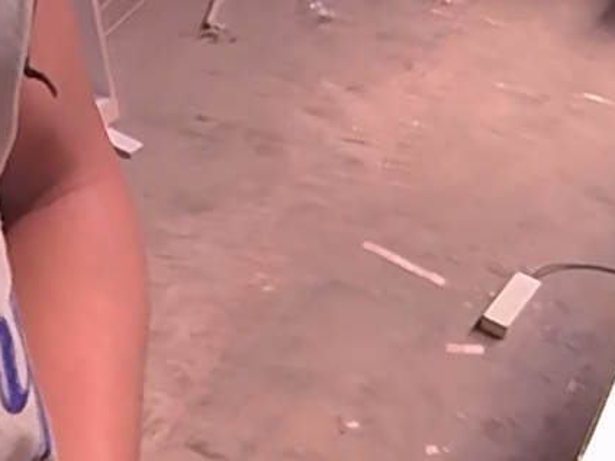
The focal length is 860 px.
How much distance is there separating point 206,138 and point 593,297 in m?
1.019

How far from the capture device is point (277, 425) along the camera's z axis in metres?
1.579

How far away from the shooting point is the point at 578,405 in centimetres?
153.8

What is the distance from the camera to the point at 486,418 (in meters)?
1.556

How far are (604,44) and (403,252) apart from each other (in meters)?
1.097

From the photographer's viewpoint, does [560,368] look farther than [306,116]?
No

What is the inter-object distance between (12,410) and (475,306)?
5.112 feet

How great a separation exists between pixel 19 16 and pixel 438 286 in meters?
1.596

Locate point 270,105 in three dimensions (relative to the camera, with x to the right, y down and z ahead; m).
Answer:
(-0.098, -0.333, 2.265)

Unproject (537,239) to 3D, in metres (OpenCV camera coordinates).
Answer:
(0.522, 0.021, 1.956)

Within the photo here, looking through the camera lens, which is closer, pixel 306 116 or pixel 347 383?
pixel 347 383

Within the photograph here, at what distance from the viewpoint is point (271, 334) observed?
5.721ft

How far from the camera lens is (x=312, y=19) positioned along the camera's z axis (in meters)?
2.608

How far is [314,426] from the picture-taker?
156.8 cm

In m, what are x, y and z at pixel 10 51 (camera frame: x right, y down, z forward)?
(-0.089, -0.054, 0.253)

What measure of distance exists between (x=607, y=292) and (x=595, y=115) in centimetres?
57.8

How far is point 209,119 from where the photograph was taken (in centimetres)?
223.2

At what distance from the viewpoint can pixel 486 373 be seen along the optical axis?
1630mm

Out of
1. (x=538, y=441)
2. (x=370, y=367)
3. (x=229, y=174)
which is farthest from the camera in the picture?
(x=229, y=174)

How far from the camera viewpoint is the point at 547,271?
1.837 m

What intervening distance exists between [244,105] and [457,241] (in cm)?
70.3

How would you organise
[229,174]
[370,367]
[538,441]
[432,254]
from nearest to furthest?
[538,441]
[370,367]
[432,254]
[229,174]

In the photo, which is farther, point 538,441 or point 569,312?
point 569,312
